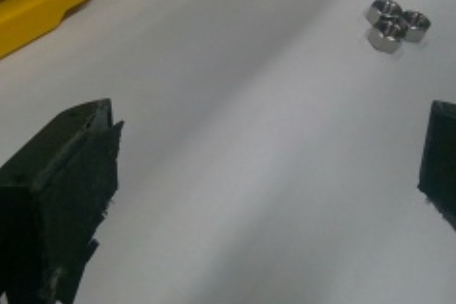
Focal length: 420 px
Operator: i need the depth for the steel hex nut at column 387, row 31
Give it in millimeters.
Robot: 281 millimeters
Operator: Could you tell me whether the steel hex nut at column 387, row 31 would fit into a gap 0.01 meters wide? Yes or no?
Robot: No
